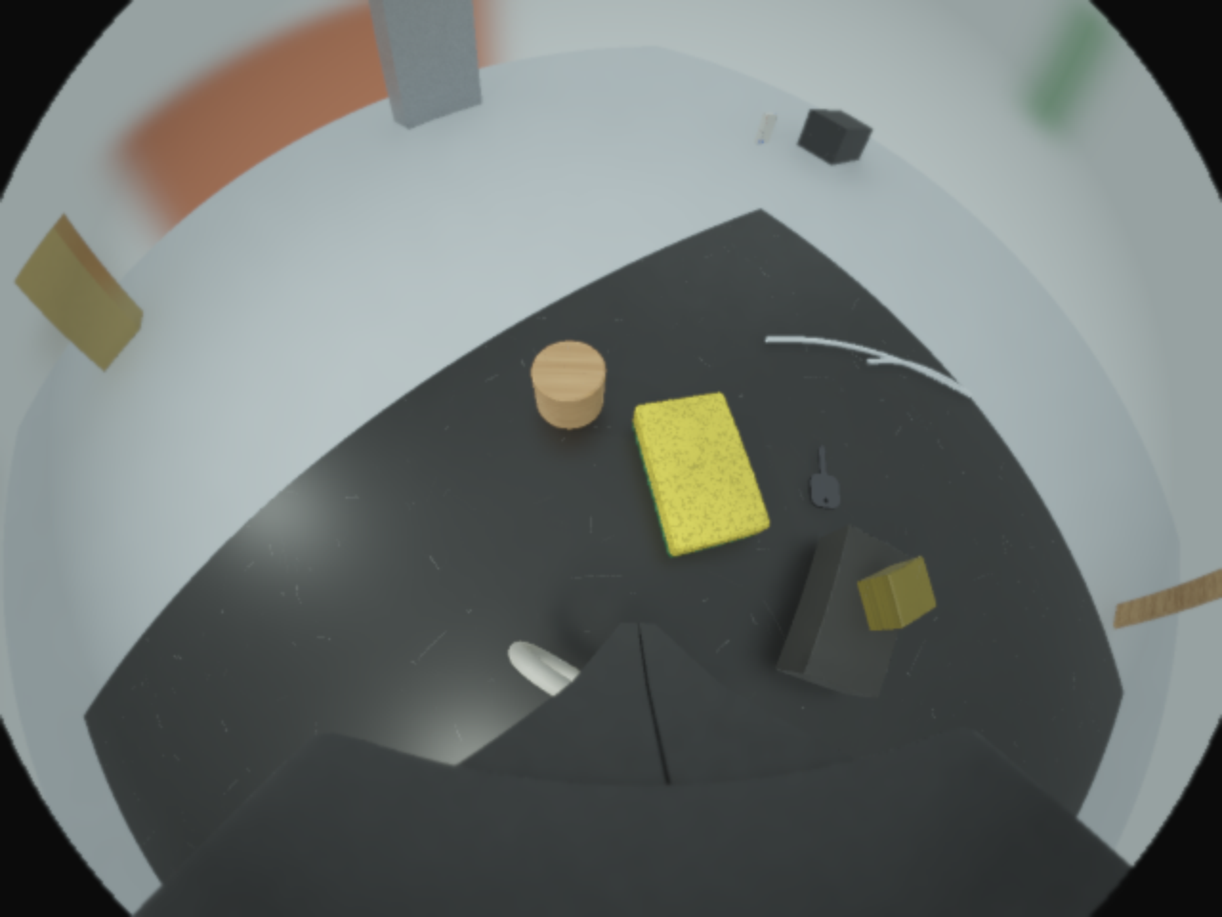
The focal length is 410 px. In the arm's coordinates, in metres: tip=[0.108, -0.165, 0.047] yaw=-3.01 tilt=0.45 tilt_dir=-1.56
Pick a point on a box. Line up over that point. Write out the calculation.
Box: pixel (841, 618)
Spot straight below the gripper: (614, 626)
Error right in the image ≈ 0.126 m
Error up in the image ≈ 0.001 m
Image right, in the arm's axes = (cos(yaw), sin(yaw)) = (cos(-3.01), sin(-3.01)) = (-0.991, -0.131)
Image up, in the arm's axes = (-sin(yaw), cos(yaw)) = (0.131, -0.991)
Move = error right × image right + error up × image up = 0.126 × (-0.991, -0.131) + 0.001 × (0.131, -0.991) = (-0.125, -0.017) m
Target = tip + move = (0.108, -0.165) + (-0.125, -0.017) = (-0.017, -0.182) m
Distance to move = √((-0.125)² + (-0.017)²) = 0.126 m
Already lined up (within 0.02 m)? 0.126 ≥ 0.02, so no
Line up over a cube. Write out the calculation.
Cube: pixel (896, 595)
Spot straight below the gripper: (614, 626)
Error right in the image ≈ 0.143 m
Error up in the image ≈ 0.009 m
Image right, in the arm's axes = (cos(yaw), sin(yaw)) = (cos(-3.01), sin(-3.01)) = (-0.991, -0.131)
Image up, in the arm's axes = (-sin(yaw), cos(yaw)) = (0.131, -0.991)
Move = error right × image right + error up × image up = 0.143 × (-0.991, -0.131) + 0.009 × (0.131, -0.991) = (-0.141, -0.028) m
Target = tip + move = (0.108, -0.165) + (-0.141, -0.028) = (-0.033, -0.193) m
Distance to move = √((-0.141)² + (-0.028)²) = 0.144 m
Already lined up (within 0.02 m)? 0.144 ≥ 0.02, so no
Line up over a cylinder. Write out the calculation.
Cylinder: pixel (569, 384)
Spot straight below the gripper: (614, 626)
Error right in the image ≈ -0.035 m
Error up in the image ≈ 0.136 m
Image right, in the arm's axes = (cos(yaw), sin(yaw)) = (cos(-3.01), sin(-3.01)) = (-0.991, -0.131)
Image up, in the arm's axes = (-sin(yaw), cos(yaw)) = (0.131, -0.991)
Move = error right × image right + error up × image up = -0.035 × (-0.991, -0.131) + 0.136 × (0.131, -0.991) = (0.053, -0.130) m
Target = tip + move = (0.108, -0.165) + (0.053, -0.130) = (0.161, -0.295) m
Distance to move = √(0.053² + (-0.130)²) = 0.140 m
Already lined up (within 0.02 m)? 0.140 ≥ 0.02, so no
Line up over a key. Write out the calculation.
Key: pixel (823, 486)
Spot straight below the gripper: (614, 626)
Error right in the image ≈ 0.146 m
Error up in the image ≈ 0.095 m
Image right, in the arm's axes = (cos(yaw), sin(yaw)) = (cos(-3.01), sin(-3.01)) = (-0.991, -0.131)
Image up, in the arm's axes = (-sin(yaw), cos(yaw)) = (0.131, -0.991)
Move = error right × image right + error up × image up = 0.146 × (-0.991, -0.131) + 0.095 × (0.131, -0.991) = (-0.132, -0.113) m
Target = tip + move = (0.108, -0.165) + (-0.132, -0.113) = (-0.024, -0.278) m
Distance to move = √((-0.132)² + (-0.113)²) = 0.174 m
Already lined up (within 0.02 m)? 0.174 ≥ 0.02, so no
